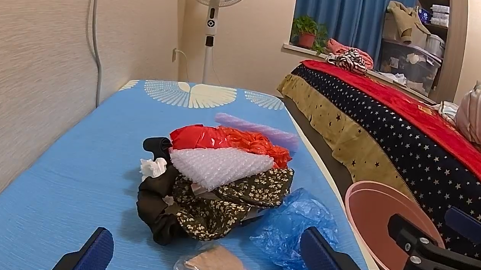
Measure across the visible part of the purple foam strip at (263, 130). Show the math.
True size ≈ 14.4 cm
Edge pixels: (217, 113), (298, 144)
Apparent size = √((298 - 217)² + (144 - 113)²) = 87 px
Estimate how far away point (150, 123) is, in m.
0.459
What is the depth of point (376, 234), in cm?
40.1
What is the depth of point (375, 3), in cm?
164.5
